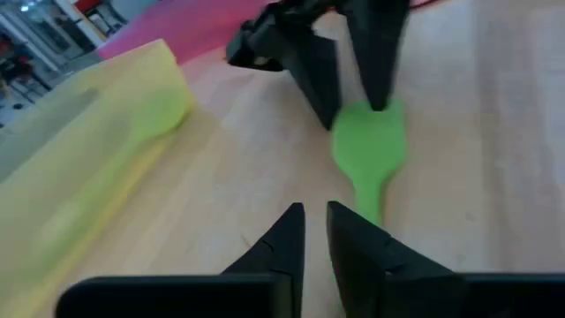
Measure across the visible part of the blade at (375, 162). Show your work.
Real size ≈ 3.0 cm
Edges: (337, 165), (402, 161)
Apparent size = sqrt((402 - 337)^2 + (165 - 161)^2) = 65 px
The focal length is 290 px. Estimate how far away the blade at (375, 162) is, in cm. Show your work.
Distance = focal length * real size / apparent size = 290 * 3.0 / 65 = 13.4 cm
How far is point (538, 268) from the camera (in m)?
0.081
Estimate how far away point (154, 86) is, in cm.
24.7
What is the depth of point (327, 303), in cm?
10.3
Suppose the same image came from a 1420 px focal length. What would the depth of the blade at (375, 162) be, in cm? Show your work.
Distance = focal length * real size / apparent size = 1420 * 3.0 / 65 = 65.5 cm
